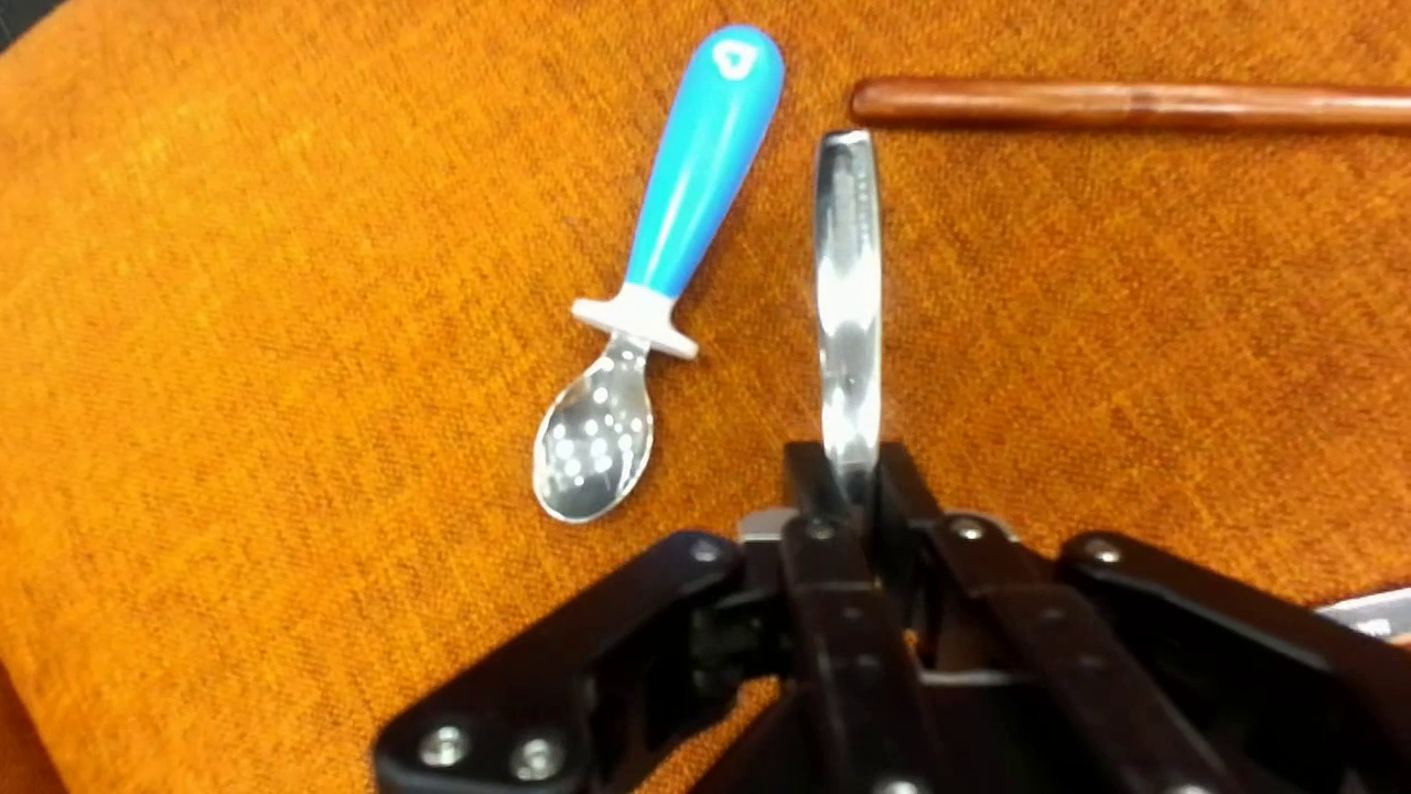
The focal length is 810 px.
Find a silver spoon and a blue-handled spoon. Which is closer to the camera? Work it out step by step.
Silver spoon: pixel (849, 298), depth ≈ 15.4 cm
Blue-handled spoon: pixel (706, 165), depth ≈ 19.1 cm
Comparison: 15.4 < 19.1
Answer: silver spoon
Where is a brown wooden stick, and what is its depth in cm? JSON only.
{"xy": [1137, 106], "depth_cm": 18.4}
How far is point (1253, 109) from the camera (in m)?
0.18
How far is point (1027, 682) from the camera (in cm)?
9.2
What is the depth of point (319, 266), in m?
0.22
